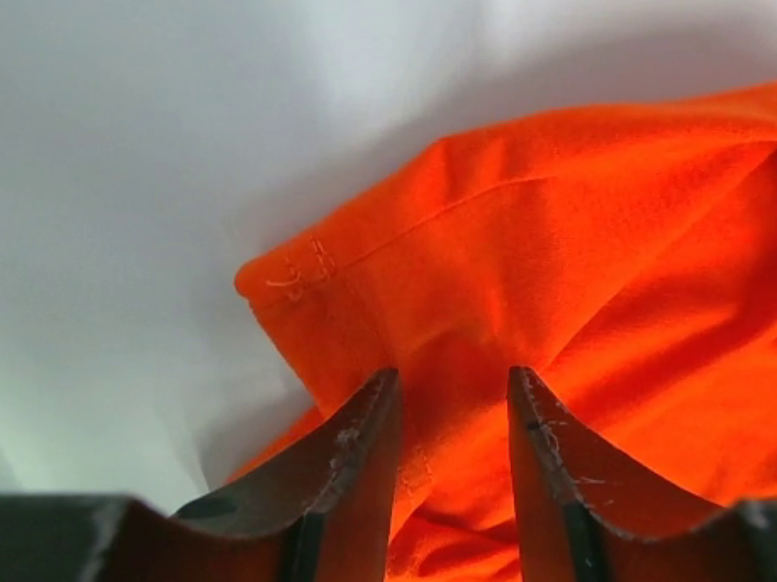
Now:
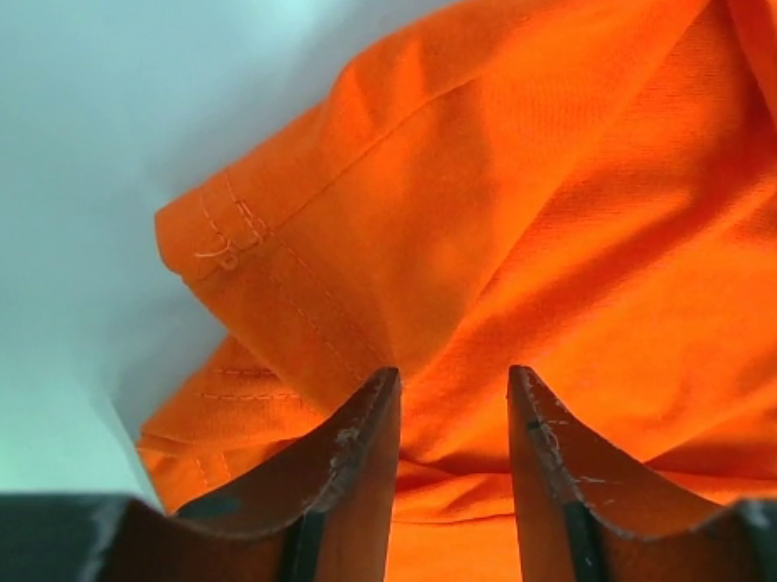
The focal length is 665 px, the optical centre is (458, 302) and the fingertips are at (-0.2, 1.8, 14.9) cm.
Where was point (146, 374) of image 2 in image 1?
[234, 437]
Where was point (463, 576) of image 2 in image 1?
out of view
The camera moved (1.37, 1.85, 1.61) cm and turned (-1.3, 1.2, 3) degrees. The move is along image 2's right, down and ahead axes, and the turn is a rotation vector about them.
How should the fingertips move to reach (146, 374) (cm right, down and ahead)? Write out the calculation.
Same point in image 1: (234, 437)
Lens distortion: small
Corrected for the turn = (234, 437) rotated by (1.3, -1.2, -3) degrees = (226, 434)
Shift in x = 226 - 146 = 80 px
Pixels from centre = 226 - 458 = -232 px
Depth = (focal length * move right - pixels from centre * move ahead) / shift = (665 * 1.37 - (-232) * 1.61) / 80 = (911.05 - (-373.52)) / 80 = 1284.57 / 80 = 16.1 cm
Right of the camera = (x - centre x) * depth / focal length = (146 - 458) * 16.1 / 665 = -7.6 cm
Down from the camera = (y - centre y) * depth / focal length = (374 - 302) * 16.1 / 665 = 1.7 cm
Offset = (right, down, depth) - fingertips = (-7.6, 1.7, 16.1) - (-0.2, 1.8, 14.9) = (-7.4, -0.1, 1.2) cm
Would the fingertips close on that exact spot? no
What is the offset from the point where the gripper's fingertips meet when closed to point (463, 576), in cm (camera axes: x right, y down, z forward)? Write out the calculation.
Same point in image 1: out of view, so can't triangulate
Depth ~ 19.8 cm
Right of the camera = (x - centre x) * depth / focal length = (463 - 458) * 19.8 / 665 = 0.1 cm
Down from the camera = (y - centre y) * depth / focal length = (576 - 302) * 19.8 / 665 = 8.2 cm
Offset = (right, down, depth) - fingertips = (0.1, 8.2, 19.8) - (-0.2, 1.8, 14.9) = (0.3, 6.4, 4.9) cm
Would the fingertips close on that exact spot? no
